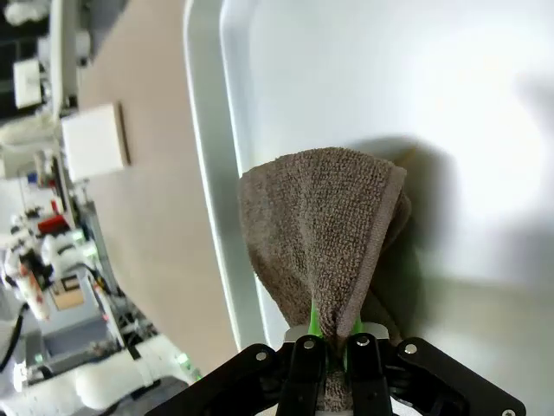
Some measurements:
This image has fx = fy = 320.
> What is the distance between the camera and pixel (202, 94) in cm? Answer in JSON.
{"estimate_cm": 22.8}
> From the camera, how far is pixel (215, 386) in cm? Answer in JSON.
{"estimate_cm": 8.2}
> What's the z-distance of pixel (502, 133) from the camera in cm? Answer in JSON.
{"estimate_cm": 10.6}
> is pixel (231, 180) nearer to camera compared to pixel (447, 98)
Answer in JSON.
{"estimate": false}
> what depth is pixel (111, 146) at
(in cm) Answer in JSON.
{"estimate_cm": 44.7}
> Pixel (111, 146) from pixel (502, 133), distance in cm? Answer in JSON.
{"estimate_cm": 49.7}
